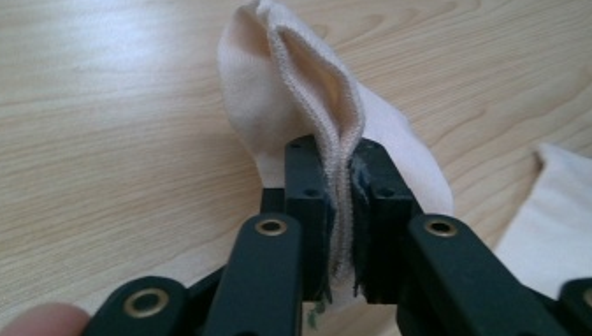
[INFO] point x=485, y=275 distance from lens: 61 mm
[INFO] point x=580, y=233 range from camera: 170 mm
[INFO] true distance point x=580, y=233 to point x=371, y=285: 139 mm
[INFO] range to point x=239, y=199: 144 mm
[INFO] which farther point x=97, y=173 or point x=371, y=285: Point x=97, y=173
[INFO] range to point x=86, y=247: 120 mm
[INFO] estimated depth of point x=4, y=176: 127 mm
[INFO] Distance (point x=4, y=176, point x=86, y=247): 40 mm
